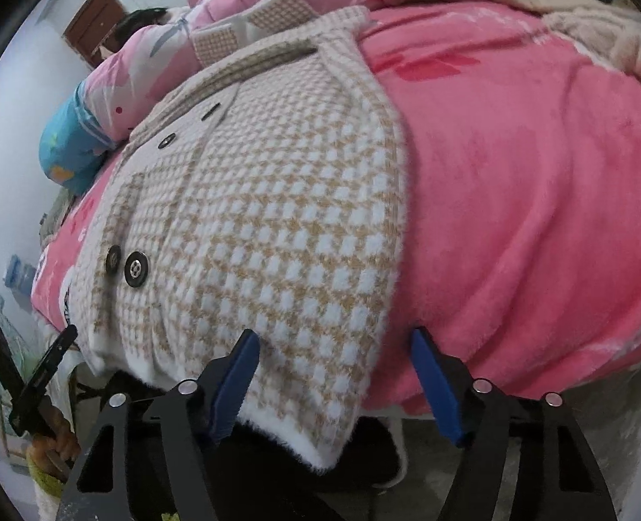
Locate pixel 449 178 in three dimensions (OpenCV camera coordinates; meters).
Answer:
(0.066, -0.043, 0.121)

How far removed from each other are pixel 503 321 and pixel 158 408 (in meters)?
0.14

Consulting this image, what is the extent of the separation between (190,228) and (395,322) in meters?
0.14

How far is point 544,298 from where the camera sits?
0.293 feet

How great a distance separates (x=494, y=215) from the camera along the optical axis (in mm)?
108

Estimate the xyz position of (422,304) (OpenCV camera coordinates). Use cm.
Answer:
(4.6, 1.9, 11.2)

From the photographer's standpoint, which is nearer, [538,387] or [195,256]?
[538,387]

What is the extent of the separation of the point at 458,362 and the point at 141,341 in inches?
8.20

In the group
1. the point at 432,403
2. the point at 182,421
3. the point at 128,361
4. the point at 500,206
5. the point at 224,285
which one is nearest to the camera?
the point at 182,421

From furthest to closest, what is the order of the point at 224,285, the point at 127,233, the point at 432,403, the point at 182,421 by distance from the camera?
the point at 127,233 > the point at 224,285 > the point at 432,403 > the point at 182,421

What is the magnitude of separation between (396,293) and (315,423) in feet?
0.23

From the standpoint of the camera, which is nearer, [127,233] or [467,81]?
[467,81]

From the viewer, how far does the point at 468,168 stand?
0.12m

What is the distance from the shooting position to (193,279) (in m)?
0.14

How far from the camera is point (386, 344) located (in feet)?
0.37

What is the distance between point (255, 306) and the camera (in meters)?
0.13

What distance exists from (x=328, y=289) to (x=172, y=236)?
0.13m

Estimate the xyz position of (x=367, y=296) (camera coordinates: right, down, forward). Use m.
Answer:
(0.019, 0.015, 0.108)

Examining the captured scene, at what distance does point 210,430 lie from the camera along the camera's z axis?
62 mm

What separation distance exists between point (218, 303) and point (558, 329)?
0.17m

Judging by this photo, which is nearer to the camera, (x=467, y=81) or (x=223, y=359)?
(x=223, y=359)

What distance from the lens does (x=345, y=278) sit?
113mm

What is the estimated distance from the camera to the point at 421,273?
0.12 meters
